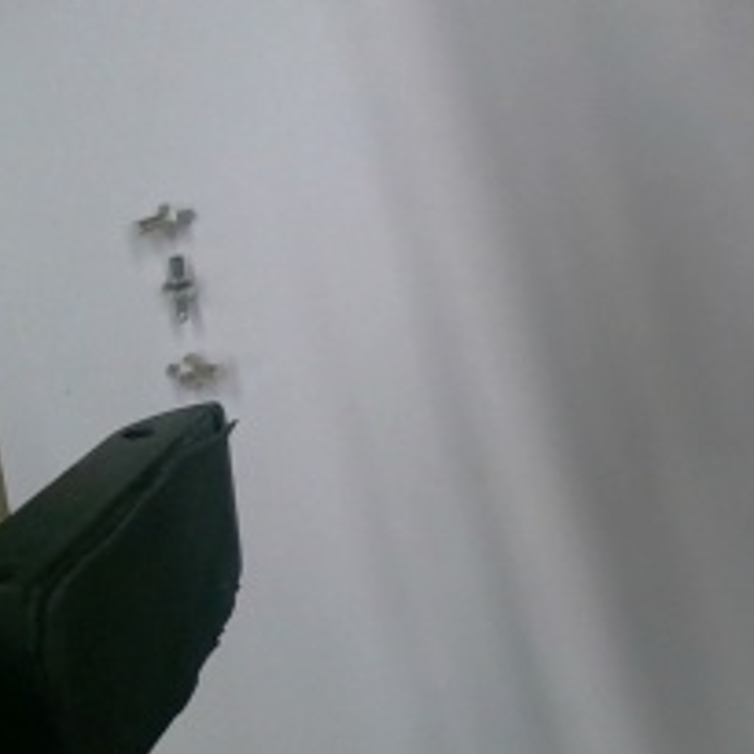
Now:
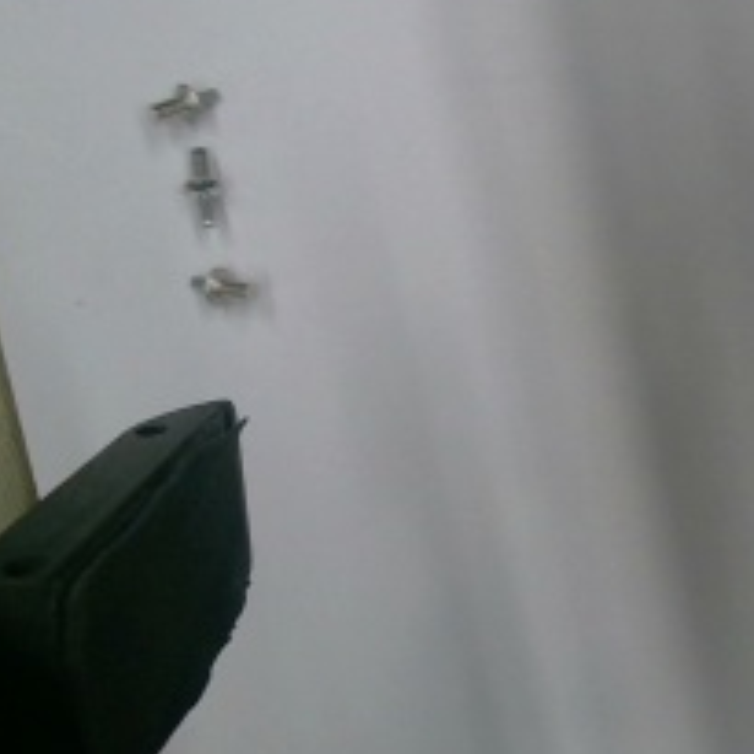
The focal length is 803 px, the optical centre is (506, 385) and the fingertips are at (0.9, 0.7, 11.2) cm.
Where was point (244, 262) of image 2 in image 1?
[213, 348]
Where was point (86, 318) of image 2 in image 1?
[72, 404]
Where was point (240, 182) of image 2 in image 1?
[212, 283]
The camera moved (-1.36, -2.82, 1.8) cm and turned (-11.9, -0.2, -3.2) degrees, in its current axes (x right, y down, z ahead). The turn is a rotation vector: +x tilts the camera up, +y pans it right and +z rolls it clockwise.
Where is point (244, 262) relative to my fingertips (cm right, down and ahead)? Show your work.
In image 1: (213, 348)
Lens distortion: small
With the camera's turn undone = (213, 348) rotated by (11.9, 0.2, 3.2) degrees = (214, 160)
Shift in y = 160 − 262 = -102 px
Pixels from centre = 160 − 385 = -225 px
Depth = (focal length × move down − pixels from centre × move ahead) / shift = (803 × (-2.82) − (-225) × 1.8) / (-102) = (-2264.46 − (-405)) / (-102) = -1859.46 / (-102) = 18.2 cm
Right of the camera = (x − centre x) × depth / focal length = (244 − 506) × 18.2 / 803 = -5.9 cm
Down from the camera = (y − centre y) × depth / focal length = (262 − 385) × 18.2 / 803 = -2.8 cm
Offset = (right, down, depth) − fingertips = (-5.9, -2.8, 18.2) − (0.9, 0.7, 11.2) = (-6.8, -3.5, 7.0) cm
Between the fingers? no
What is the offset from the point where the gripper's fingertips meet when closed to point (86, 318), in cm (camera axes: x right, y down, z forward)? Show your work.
In image 1: (72, 404)
Lens distortion: small
With the camera's turn undone = (72, 404) rotated by (11.9, 0.2, 3.2) degrees = (71, 211)
Shift in y = 211 − 318 = -107 px
Pixels from centre = 211 − 385 = -174 px
Depth = (focal length × move down − pixels from centre × move ahead) / shift = (803 × (-2.82) − (-174) × 1.8) / (-107) = (-2264.46 − (-313.2)) / (-107) = -1951.26 / (-107) = 18.2 cm
Right of the camera = (x − centre x) × depth / focal length = (86 − 506) × 18.2 / 803 = -9.5 cm
Down from the camera = (y − centre y) × depth / focal length = (318 − 385) × 18.2 / 803 = -1.5 cm
Offset = (right, down, depth) − fingertips = (-9.5, -1.5, 18.2) − (0.9, 0.7, 11.2) = (-10.4, -2.2, 7.0) cm
Between the fingers? no
